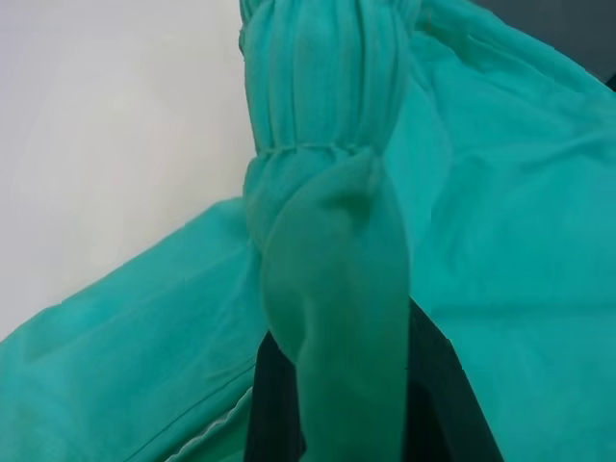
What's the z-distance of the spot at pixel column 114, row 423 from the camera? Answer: approx. 12.4 cm
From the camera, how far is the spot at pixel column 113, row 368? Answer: approx. 13.0 cm
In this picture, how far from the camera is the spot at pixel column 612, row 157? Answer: approx. 16.3 cm
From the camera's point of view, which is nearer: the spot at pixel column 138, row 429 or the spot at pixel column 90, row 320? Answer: the spot at pixel column 138, row 429
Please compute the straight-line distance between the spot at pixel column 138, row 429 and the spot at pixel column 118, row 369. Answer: approx. 2.2 cm
